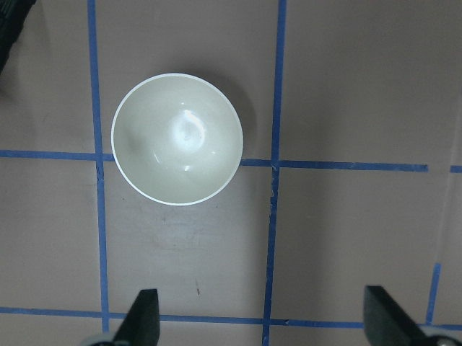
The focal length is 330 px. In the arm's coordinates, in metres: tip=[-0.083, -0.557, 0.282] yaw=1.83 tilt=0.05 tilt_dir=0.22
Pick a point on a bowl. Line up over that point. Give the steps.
Bowl: at (177, 140)
Going straight down, the gripper lands at: (243, 180)
Offset right in the picture: about -0.088 m
Offset up in the picture: about 0.057 m
Picture right, in the arm's axes = (cos(yaw), sin(yaw)) = (cos(1.83), sin(1.83)) = (-0.256, 0.967)
Picture up, in the arm's axes = (-sin(yaw), cos(yaw)) = (-0.967, -0.256)
Move = offset right * picture right + offset up * picture up = -0.088 * (-0.256, 0.967) + 0.057 * (-0.967, -0.256) = (-0.033, -0.100) m
Target = tip + move = (-0.083, -0.557) + (-0.033, -0.100) = (-0.116, -0.657) m
Length of the move = sqrt((-0.033)^2 + (-0.100)^2) = 0.105 m
Lined up before moving (within 0.02 m)? 0.105 >= 0.02, so no
